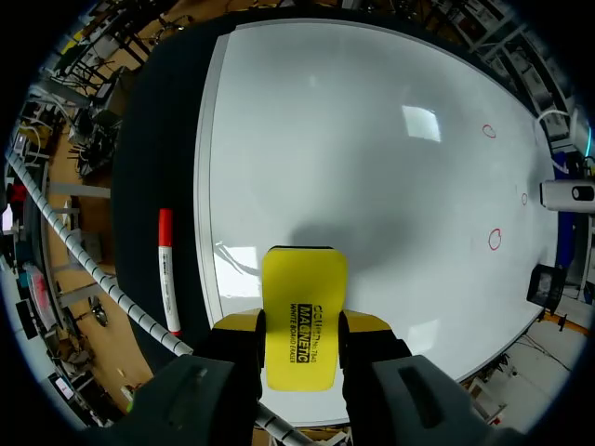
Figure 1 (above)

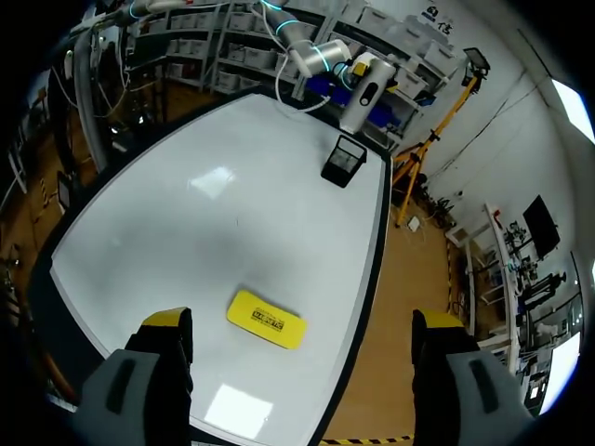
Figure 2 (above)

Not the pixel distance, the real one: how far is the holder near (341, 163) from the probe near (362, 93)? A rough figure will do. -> about 17cm
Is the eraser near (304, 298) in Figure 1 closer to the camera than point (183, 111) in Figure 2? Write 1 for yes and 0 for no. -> 1
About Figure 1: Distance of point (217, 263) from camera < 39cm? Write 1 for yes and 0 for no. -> 1
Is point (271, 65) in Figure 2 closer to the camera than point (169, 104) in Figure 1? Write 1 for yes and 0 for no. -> 0
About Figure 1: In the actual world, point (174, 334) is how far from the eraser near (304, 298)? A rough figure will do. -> about 18cm
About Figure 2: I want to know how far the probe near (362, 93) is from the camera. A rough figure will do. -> about 31cm
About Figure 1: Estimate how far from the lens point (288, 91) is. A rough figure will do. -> about 16cm
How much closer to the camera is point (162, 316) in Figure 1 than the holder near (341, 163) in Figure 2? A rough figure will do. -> 26cm
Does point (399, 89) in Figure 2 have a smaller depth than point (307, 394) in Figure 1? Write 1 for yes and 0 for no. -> 0
